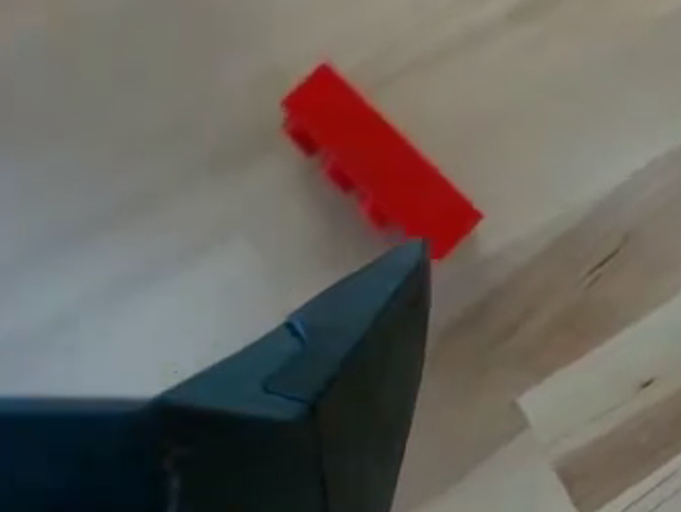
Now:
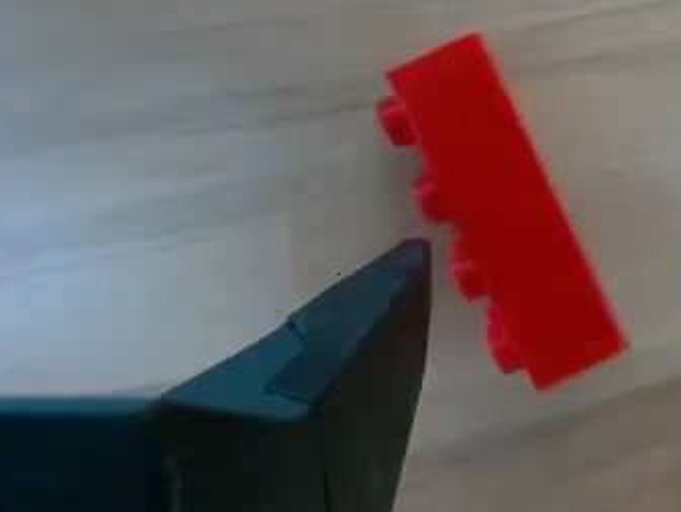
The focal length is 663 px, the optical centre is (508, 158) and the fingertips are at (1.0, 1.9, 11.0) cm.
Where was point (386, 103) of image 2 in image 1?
[287, 121]
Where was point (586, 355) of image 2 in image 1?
[464, 229]
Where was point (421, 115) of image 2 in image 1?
[313, 122]
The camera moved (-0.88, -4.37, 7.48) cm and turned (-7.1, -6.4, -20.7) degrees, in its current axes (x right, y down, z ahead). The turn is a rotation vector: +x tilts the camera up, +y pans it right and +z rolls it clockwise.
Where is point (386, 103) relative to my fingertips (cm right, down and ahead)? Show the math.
In image 1: (287, 121)
Lens distortion: small
Corrected for the turn = (287, 121) rotated by (7.1, 6.4, 20.7) degrees = (403, -21)
Parallax in y = -21 - 103 = -124 px
Pixels from centre = -21 - 158 = -179 px
Depth = (focal length * move down - pixels from centre * move ahead) / parallax = (663 * (-4.37) - (-179) * 7.48) / (-124) = (-2897.31 - (-1338.92)) / (-124) = -1558.39 / (-124) = 12.6 cm
Right of the camera = (x - centre x) * depth / focal length = (386 - 508) * 12.6 / 663 = -2.3 cm
Down from the camera = (y - centre y) * depth / focal length = (103 - 158) * 12.6 / 663 = -1.0 cm
From the fingertips = (right, down, depth) - fingertips = (-2.3, -1.0, 12.6) - (1.0, 1.9, 11.0) = (-3.3, -2.9, 1.6) cm
Between the fingers? no
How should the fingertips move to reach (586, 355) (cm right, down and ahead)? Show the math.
In image 1: (464, 229)
Lens distortion: small
Corrected for the turn = (464, 229) rotated by (7.1, 6.4, 20.7) degrees = (529, 141)
Parallax in y = 141 - 355 = -214 px
Pixels from centre = 141 - 158 = -17 px
Depth = (focal length * move down - pixels from centre * move ahead) / parallax = (663 * (-4.37) - (-17) * 7.48) / (-214) = (-2897.31 - (-127.16)) / (-214) = -2770.15 / (-214) = 12.9 cm
Right of the camera = (x - centre x) * depth / focal length = (586 - 508) * 12.9 / 663 = 1.5 cm
Down from the camera = (y - centre y) * depth / focal length = (355 - 158) * 12.9 / 663 = 3.8 cm
From the fingertips = (right, down, depth) - fingertips = (1.5, 3.8, 12.9) - (1.0, 1.9, 11.0) = (0.5, 1.9, 1.9) cm
Between the fingers? no
